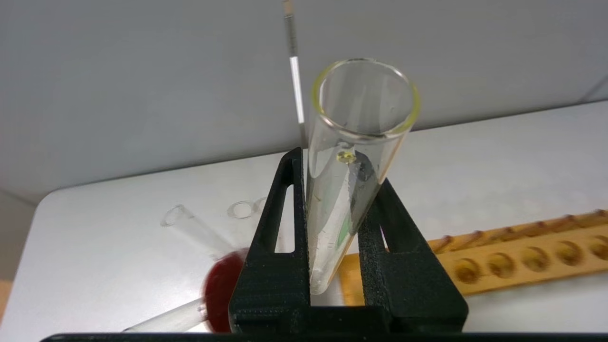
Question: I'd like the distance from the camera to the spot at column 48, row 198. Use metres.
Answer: Roughly 0.428 metres

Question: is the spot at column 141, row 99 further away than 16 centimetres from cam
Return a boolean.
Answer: True

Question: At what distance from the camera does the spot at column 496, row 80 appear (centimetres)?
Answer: Roughly 38.4 centimetres

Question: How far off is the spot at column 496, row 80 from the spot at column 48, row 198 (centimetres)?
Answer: Roughly 62.5 centimetres

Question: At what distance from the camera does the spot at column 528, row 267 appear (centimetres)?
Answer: Roughly 26.4 centimetres

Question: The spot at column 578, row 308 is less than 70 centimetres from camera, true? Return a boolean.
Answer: True

